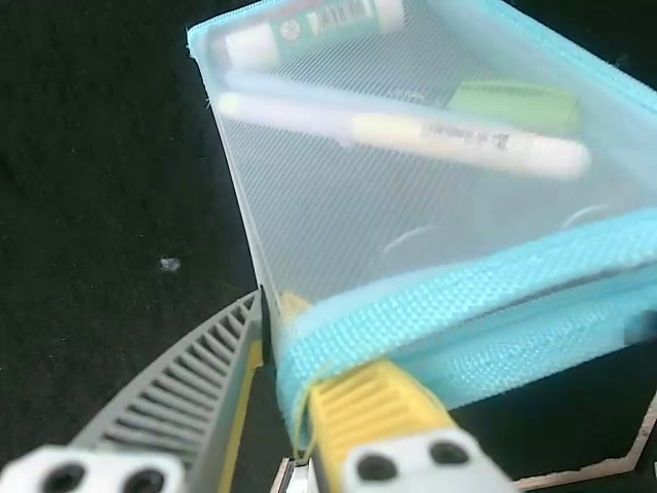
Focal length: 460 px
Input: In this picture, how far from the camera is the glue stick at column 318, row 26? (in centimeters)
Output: 25.1 cm
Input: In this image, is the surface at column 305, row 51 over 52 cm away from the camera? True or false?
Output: False
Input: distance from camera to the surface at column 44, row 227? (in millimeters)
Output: 312 mm
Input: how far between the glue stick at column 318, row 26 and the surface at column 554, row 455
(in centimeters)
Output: 27.4 cm
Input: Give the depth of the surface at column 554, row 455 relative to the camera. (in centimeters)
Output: 26.7 cm
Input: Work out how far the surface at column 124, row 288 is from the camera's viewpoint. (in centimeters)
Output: 30.3 cm
